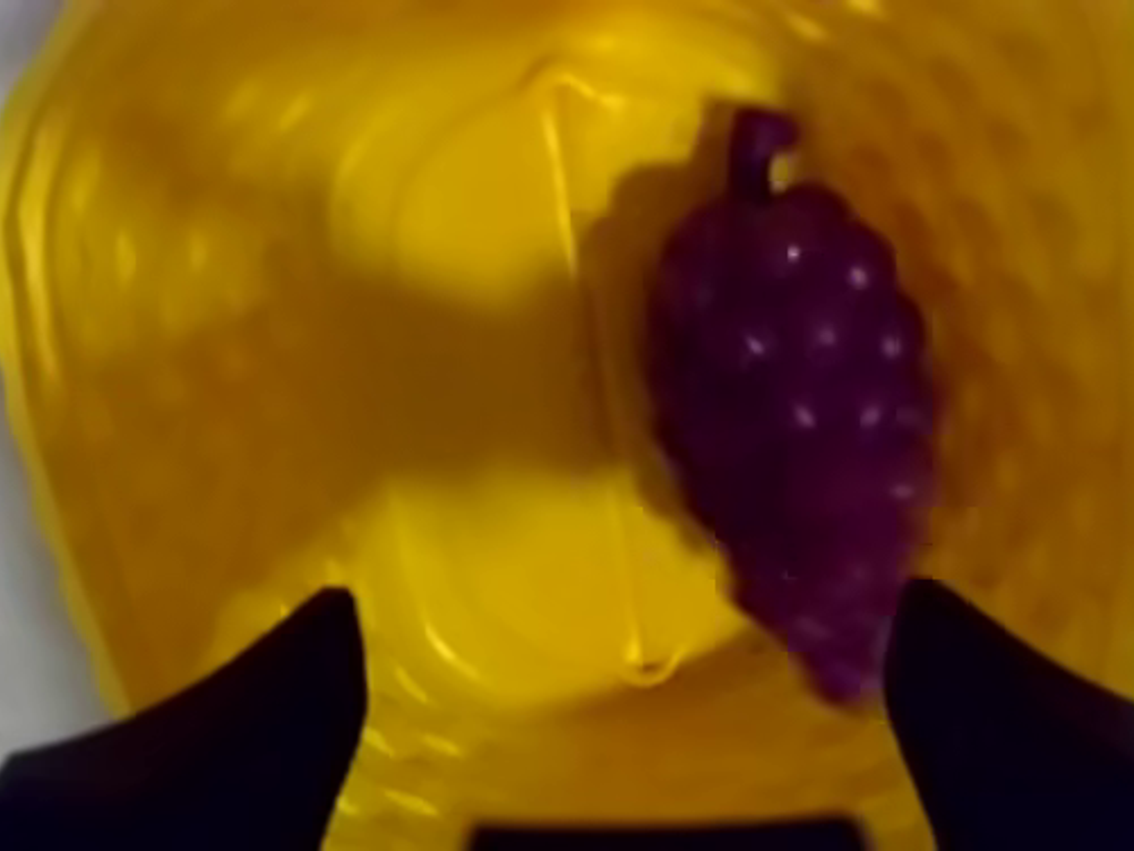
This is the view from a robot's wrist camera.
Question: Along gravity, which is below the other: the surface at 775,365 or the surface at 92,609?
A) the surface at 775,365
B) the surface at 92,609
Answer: A

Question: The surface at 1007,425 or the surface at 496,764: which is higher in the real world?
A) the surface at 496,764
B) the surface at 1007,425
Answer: B

